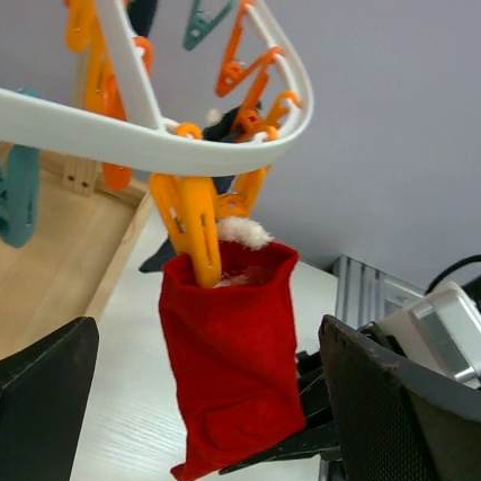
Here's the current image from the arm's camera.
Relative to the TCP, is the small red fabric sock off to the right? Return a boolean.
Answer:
True
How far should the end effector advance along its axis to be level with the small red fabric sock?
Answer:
Approx. 1.4 inches
